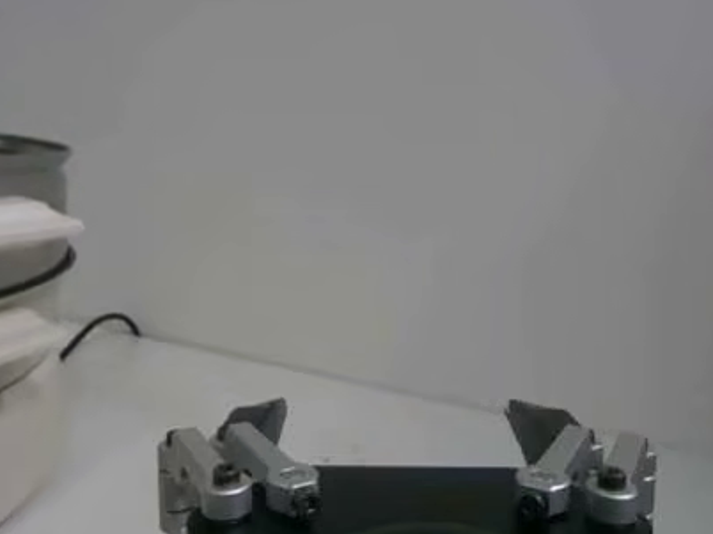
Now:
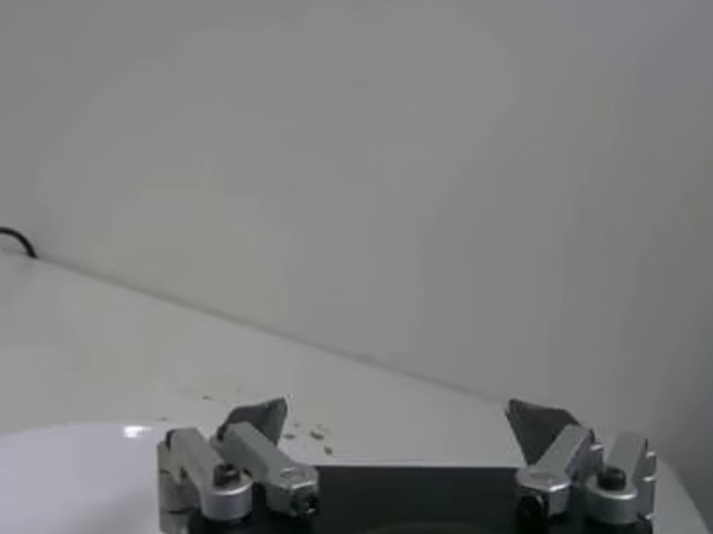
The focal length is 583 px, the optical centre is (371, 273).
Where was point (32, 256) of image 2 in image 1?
[137, 335]
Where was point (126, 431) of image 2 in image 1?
hidden
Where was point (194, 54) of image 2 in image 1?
[270, 137]
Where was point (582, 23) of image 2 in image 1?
[640, 71]
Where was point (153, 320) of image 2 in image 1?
[258, 387]
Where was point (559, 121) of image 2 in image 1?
[627, 164]
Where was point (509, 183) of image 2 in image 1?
[584, 227]
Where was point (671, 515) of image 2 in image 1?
out of view
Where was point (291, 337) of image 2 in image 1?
[386, 390]
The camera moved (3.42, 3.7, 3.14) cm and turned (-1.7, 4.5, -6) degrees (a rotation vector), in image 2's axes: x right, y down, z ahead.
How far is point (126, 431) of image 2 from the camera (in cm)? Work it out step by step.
In image 1: hidden, so can't triangulate
Depth ≈ 31.1 cm
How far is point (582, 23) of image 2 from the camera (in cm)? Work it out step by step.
In image 1: (640, 71)
Lens distortion: small
Corrected for the turn = (640, 71) rotated by (1.7, -4.5, 6) degrees = (608, 85)
Parallax in y = 85 − 23 = 62 px
Pixels from centre = 85 − 273 = -188 px
Depth = (focal length × move down − pixels from centre × move ahead) ÷ parallax = (583 × 3.7 − (-188) × 3.14) ÷ 62 = (2157.1 − (-590.32)) ÷ 62 = 2747.42 ÷ 62 = 44.3 cm
